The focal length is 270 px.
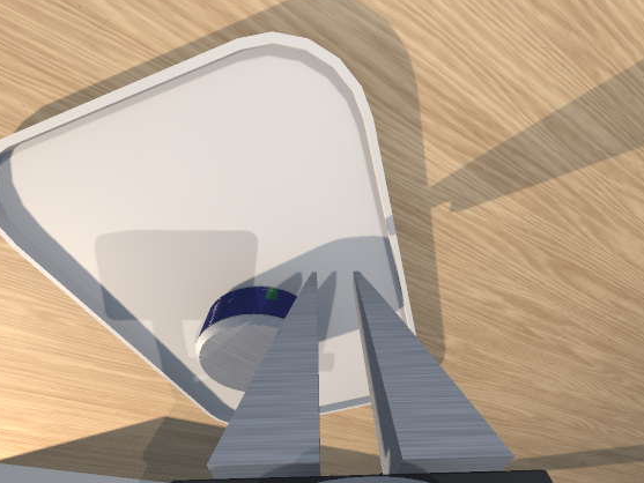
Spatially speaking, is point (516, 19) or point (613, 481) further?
point (613, 481)

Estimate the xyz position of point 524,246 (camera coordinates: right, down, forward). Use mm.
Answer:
(142, 3, 189)

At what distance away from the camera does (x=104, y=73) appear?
12.2cm

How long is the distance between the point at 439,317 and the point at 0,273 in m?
0.322

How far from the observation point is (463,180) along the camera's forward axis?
16.0 cm

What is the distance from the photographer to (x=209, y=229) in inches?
6.47

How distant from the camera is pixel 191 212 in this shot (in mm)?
157

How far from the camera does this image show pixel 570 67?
5.18 inches

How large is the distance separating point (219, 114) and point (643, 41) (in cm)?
20.5

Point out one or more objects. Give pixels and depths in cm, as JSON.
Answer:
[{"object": "can", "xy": [241, 333], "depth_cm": 16.5}, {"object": "tray", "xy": [208, 205], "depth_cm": 15.6}]

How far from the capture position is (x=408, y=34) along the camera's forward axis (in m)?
0.121

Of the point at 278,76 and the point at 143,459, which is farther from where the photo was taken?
the point at 143,459

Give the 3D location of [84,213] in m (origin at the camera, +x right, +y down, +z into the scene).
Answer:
(-0.140, -0.017, 0.154)

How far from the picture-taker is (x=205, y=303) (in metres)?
0.197

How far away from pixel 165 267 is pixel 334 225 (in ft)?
0.384

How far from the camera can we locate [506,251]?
0.625ft

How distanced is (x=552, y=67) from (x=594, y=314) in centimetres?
21.9

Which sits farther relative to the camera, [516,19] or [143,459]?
[143,459]
